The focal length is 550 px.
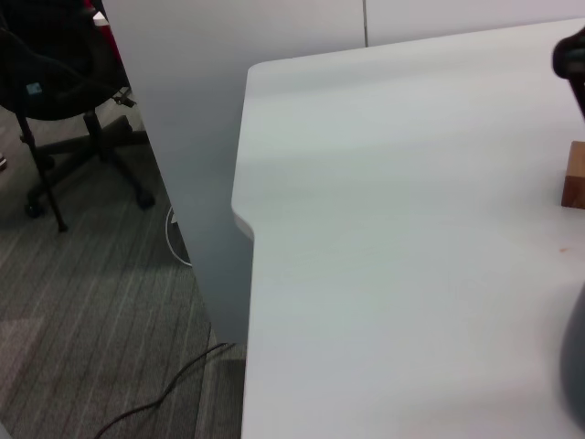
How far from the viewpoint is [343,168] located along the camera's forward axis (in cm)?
54.3

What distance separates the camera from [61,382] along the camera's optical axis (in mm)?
1345

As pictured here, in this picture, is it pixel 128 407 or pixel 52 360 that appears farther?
pixel 52 360

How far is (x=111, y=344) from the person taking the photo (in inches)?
56.16

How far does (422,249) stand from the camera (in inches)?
16.94

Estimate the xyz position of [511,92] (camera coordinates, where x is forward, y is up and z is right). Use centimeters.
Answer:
(63.2, 14.5, 24.1)

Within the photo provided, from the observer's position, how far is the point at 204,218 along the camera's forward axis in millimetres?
1077

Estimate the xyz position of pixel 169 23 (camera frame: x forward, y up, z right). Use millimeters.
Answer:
(834, 295, -193)

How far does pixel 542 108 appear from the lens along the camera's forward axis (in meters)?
0.59

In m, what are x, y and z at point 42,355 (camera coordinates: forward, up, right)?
(1.427, -0.343, -0.653)

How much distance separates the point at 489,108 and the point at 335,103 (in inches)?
6.91

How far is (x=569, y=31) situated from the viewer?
2.503ft

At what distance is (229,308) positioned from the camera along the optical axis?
124.7 centimetres

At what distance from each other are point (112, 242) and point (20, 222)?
0.42 metres

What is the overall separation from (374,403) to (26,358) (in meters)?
1.35

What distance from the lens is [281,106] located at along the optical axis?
2.237ft

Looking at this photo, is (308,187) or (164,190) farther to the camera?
(164,190)

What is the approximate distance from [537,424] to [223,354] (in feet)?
3.66

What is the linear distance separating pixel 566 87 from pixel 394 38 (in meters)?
0.28

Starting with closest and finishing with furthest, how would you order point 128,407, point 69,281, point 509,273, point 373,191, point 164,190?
1. point 509,273
2. point 373,191
3. point 128,407
4. point 69,281
5. point 164,190

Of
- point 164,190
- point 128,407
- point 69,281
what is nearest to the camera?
point 128,407

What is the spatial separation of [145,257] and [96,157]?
29.95 inches

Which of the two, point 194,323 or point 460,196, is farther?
point 194,323
